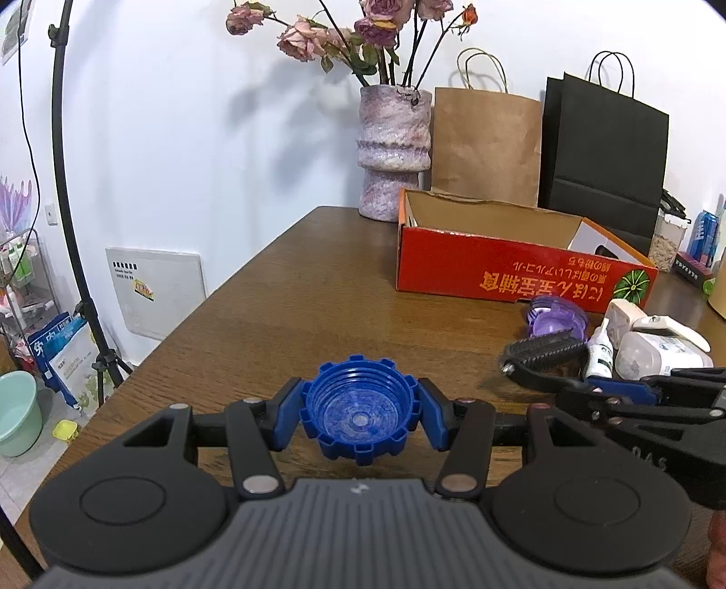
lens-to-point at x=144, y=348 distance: 105.5 cm
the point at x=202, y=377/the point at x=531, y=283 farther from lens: the point at x=531, y=283
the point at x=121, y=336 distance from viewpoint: 106.2 cm
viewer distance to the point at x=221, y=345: 25.4 cm
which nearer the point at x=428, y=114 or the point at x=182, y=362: the point at x=182, y=362
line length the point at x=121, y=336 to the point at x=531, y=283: 133.8 cm
